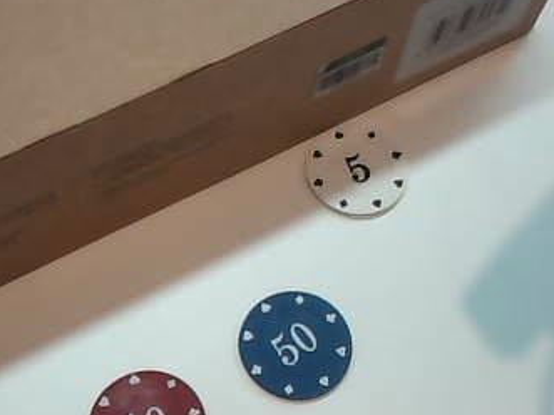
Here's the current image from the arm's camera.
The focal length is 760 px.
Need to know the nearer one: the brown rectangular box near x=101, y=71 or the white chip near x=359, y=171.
the brown rectangular box
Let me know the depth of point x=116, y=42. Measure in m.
0.230 m
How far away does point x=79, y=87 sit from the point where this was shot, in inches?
8.7 in
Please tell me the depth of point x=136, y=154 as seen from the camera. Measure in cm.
24.3 cm
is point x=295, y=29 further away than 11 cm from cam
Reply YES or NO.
YES
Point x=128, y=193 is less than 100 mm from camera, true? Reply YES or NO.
NO
